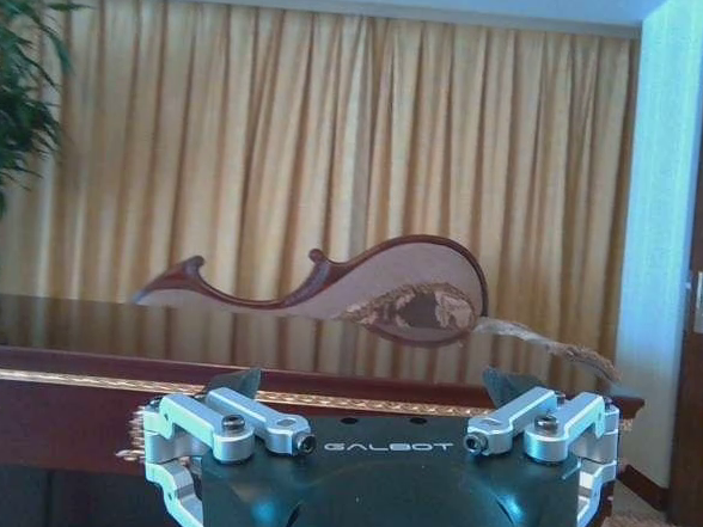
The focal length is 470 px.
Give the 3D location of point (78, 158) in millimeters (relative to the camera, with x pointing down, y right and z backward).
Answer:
(-607, -1573, -2675)

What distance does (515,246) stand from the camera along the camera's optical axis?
2757 mm

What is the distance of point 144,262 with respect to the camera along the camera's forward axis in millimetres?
2705

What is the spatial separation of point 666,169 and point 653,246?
0.349 m

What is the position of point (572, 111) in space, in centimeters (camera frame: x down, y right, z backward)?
(-90.0, 130.4, -276.3)

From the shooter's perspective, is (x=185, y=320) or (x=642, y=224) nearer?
(x=185, y=320)

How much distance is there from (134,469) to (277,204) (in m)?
2.247

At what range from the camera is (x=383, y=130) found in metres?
2.738

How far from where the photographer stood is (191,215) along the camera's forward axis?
2711mm

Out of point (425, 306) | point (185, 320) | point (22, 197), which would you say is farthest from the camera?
point (22, 197)

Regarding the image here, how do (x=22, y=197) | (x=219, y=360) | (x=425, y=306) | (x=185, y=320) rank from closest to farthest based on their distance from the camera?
(x=219, y=360)
(x=185, y=320)
(x=425, y=306)
(x=22, y=197)

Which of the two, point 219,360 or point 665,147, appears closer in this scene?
point 219,360

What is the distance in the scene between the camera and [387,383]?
0.573 metres

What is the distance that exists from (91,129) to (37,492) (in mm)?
2280

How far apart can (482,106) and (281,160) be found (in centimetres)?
121.9

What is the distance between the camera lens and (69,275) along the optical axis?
2671mm

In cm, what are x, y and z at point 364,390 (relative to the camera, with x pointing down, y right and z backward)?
(15.5, 1.5, -57.1)

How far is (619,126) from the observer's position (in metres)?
2.763

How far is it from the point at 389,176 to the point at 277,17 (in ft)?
3.679

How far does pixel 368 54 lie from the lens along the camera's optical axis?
8.895ft

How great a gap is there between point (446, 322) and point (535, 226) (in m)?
1.229

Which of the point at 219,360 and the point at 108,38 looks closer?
the point at 219,360

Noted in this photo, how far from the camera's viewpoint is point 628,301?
2263 mm
